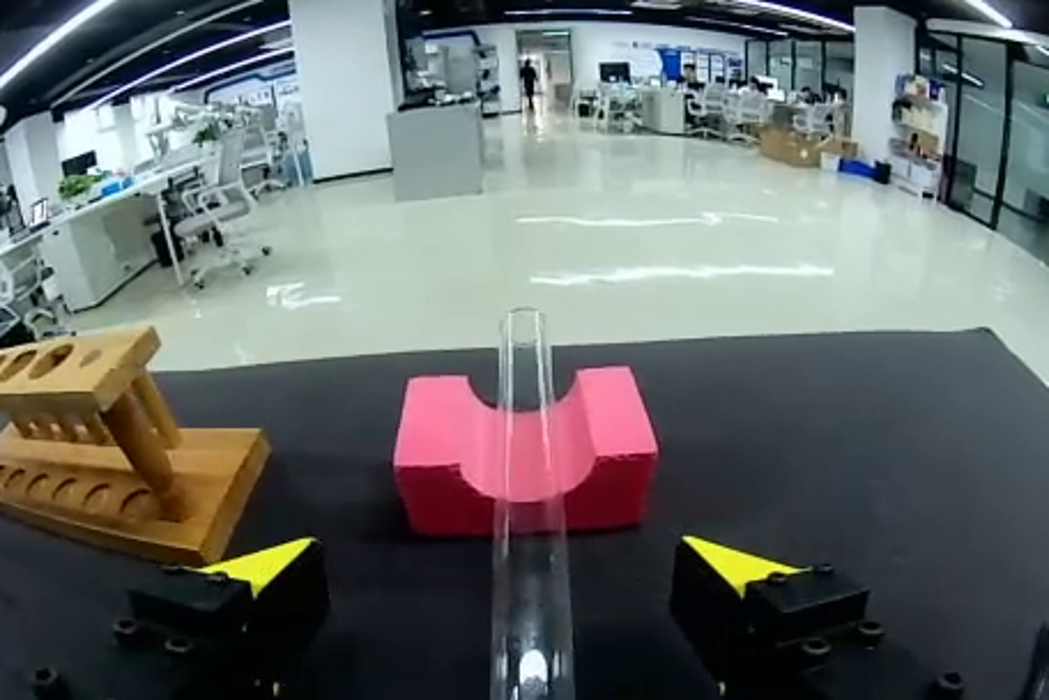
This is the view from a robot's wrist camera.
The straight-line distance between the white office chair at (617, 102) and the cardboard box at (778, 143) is 208.5 centimetres.
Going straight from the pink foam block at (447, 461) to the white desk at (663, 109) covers 654.6 centimetres.
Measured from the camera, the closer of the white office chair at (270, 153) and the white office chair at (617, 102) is the white office chair at (270, 153).
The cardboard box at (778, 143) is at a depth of 469.4 centimetres.
